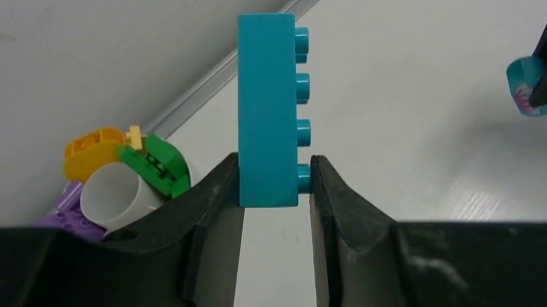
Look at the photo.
Prompt: How far is the teal lego at pixel (272, 132) from where the picture was taken?
Response: The picture puts the teal lego at pixel (272, 132) at a depth of 0.125m.

Prompt: The teal lego at pixel (272, 132) — real length?
Response: The overall length of the teal lego at pixel (272, 132) works out to 0.063m.

Prompt: Planning a pinch grasp on the teal lego at pixel (272, 132): how wide is it?
Response: The real-world width of the teal lego at pixel (272, 132) is close to 0.019m.

